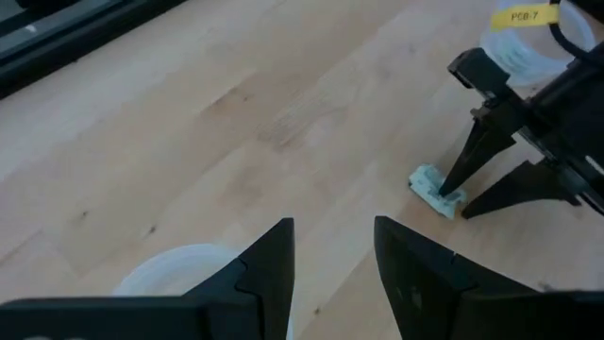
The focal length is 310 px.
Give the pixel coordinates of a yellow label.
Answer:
(525, 16)

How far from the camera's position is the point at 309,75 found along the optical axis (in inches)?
12.18

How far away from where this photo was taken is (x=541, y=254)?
27.6 centimetres

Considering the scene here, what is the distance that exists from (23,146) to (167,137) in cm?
10.7

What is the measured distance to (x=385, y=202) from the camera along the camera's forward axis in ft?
0.888

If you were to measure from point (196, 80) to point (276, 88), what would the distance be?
0.075 metres

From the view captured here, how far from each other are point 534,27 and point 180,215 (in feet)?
1.426

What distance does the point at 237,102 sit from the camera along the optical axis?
0.284 m

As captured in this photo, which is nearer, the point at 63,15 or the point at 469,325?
the point at 469,325

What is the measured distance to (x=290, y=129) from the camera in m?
0.282

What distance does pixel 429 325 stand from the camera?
0.226ft

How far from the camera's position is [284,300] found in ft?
0.268

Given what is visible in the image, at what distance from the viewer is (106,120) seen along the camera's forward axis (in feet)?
0.844

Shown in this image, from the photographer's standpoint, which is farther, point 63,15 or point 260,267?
point 63,15

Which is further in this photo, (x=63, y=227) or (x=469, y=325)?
(x=63, y=227)

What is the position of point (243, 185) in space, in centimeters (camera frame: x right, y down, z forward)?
(-5.1, 1.0, 25.6)

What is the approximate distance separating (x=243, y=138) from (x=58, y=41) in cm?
17.8

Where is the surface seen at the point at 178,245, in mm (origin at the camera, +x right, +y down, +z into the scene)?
(-95, 54, 230)
